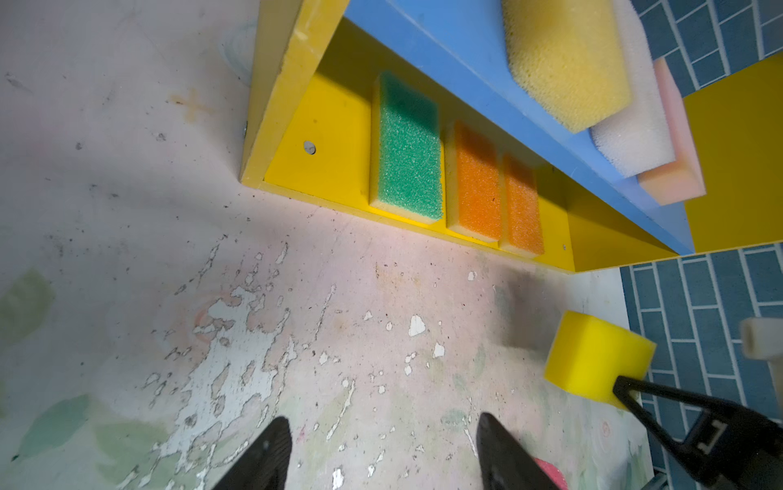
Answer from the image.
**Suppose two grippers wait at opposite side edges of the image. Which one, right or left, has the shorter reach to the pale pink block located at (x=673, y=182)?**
right

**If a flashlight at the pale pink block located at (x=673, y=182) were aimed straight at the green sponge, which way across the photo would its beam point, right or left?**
left

